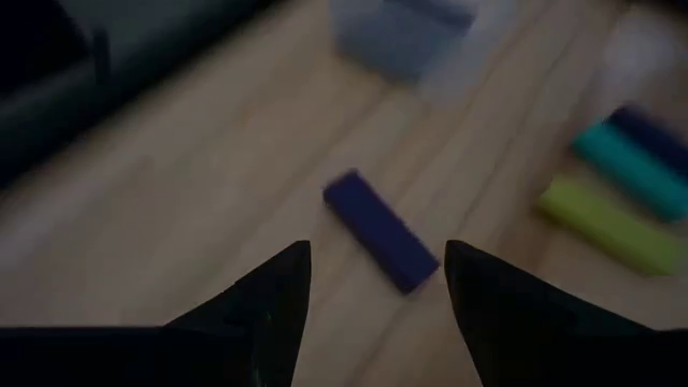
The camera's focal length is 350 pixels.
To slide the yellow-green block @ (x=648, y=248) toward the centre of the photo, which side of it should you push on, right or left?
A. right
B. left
A
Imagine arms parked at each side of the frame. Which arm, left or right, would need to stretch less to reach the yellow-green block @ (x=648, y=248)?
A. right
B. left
A
